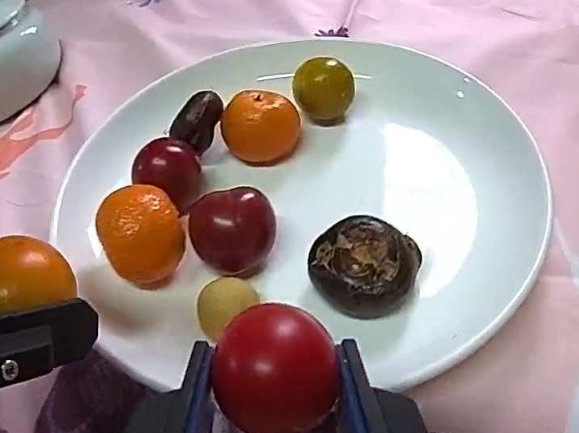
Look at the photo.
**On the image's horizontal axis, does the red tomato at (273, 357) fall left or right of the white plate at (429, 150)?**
left

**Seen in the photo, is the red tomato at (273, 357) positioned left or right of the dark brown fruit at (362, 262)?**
left

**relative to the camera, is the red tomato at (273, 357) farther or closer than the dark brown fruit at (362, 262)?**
closer

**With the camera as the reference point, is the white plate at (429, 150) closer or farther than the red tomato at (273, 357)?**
farther

